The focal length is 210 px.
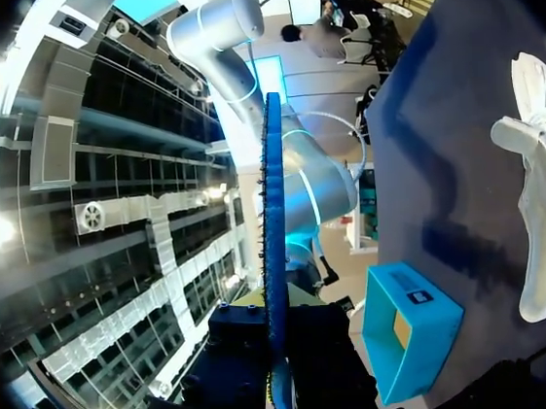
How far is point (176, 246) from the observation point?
17.657 feet

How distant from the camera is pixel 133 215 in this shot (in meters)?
3.854

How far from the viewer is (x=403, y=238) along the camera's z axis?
0.602 metres

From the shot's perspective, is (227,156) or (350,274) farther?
(227,156)

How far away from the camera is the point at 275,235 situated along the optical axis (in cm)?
7.4

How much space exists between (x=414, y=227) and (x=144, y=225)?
5.361m

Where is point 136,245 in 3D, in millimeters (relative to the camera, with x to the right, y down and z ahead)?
(-3309, 978, 4133)

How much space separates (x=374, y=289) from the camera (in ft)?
2.018

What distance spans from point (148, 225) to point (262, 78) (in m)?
4.440

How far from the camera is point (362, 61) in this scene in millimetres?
1585

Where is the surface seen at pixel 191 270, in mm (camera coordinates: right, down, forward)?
(-2303, 1848, 5255)

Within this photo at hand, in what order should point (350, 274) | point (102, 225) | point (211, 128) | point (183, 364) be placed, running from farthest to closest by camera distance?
point (211, 128) > point (183, 364) > point (102, 225) > point (350, 274)

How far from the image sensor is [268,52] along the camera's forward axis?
69.16 inches

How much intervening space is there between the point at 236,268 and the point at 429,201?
756.6 cm

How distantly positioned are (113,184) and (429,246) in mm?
5365

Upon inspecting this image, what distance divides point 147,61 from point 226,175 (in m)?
5.031

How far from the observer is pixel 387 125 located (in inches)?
25.17

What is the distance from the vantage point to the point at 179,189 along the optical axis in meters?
5.782

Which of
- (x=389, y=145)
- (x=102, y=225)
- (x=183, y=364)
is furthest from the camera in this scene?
(x=183, y=364)

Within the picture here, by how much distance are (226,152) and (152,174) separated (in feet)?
9.982

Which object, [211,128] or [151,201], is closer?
[151,201]

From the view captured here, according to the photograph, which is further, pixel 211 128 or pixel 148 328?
pixel 211 128

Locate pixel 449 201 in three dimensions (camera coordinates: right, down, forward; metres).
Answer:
(0.393, -0.008, 0.335)
